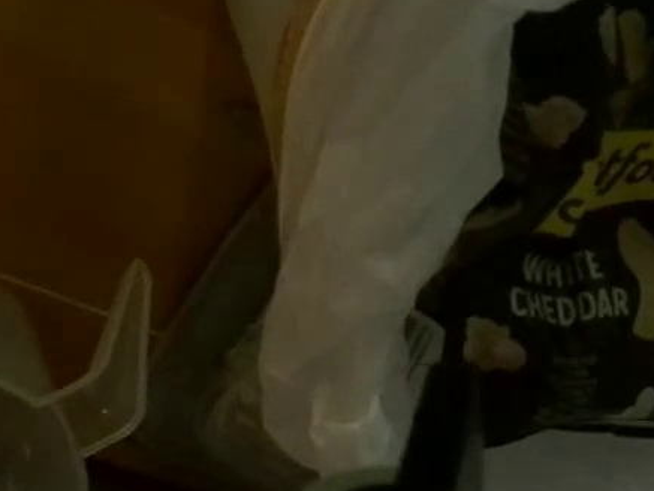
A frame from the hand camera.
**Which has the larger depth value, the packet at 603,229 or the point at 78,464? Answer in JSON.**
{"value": "point at 78,464"}

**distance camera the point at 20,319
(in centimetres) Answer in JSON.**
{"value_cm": 56.0}

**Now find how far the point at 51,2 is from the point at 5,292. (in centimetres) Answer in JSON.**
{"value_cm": 14.2}

